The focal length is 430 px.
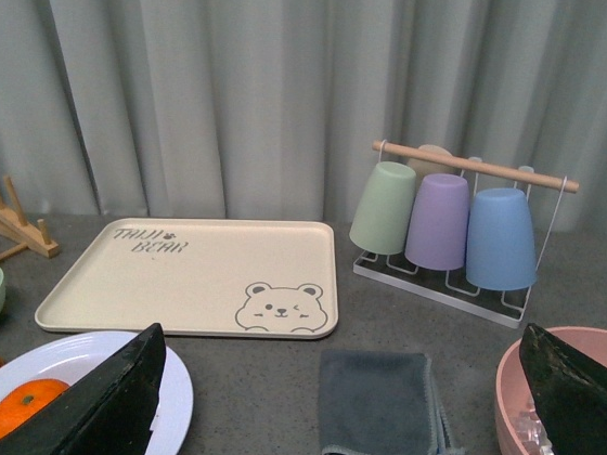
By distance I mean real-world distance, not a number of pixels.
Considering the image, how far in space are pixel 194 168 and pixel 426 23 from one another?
432 mm

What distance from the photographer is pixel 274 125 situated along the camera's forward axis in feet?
2.270

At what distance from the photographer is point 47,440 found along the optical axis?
0.209 ft

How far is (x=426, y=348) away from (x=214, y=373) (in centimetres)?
24.7

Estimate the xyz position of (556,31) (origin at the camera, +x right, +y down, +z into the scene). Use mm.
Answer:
(369, -285, 634)

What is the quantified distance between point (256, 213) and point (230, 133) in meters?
0.151

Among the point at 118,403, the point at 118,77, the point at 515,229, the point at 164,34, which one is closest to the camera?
the point at 118,403

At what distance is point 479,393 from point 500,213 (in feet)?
0.654

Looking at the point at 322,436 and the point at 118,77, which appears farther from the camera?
the point at 118,77

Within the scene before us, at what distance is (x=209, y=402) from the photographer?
435mm

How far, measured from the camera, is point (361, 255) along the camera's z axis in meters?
0.658

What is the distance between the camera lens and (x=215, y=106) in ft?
2.280

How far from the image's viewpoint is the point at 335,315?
0.548 m

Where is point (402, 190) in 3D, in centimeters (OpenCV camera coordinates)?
(12.6, -4.8, 55.3)

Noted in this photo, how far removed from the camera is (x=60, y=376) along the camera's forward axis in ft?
1.419

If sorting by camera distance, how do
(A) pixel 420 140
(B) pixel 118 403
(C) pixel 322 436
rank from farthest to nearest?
(A) pixel 420 140 → (C) pixel 322 436 → (B) pixel 118 403

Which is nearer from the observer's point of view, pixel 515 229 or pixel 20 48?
pixel 515 229

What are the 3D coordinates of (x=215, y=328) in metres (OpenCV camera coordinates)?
(-0.109, 0.125, 0.530)

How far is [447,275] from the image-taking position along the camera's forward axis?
1.927ft

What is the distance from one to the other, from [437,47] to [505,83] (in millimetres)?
123

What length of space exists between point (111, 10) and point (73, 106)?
6.81 inches

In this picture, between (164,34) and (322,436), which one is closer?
(322,436)

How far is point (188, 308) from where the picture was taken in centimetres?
56.7
